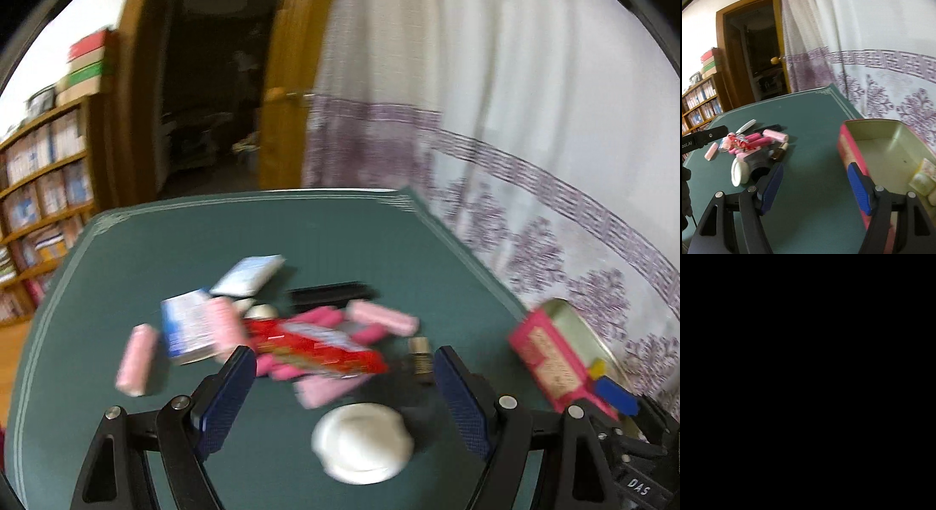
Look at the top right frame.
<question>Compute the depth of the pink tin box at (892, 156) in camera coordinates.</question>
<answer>I'd say 0.220 m.</answer>
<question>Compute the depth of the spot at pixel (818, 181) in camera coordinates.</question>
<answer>I'd say 0.214 m.</answer>
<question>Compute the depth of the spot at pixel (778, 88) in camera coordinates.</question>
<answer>I'd say 3.324 m.</answer>
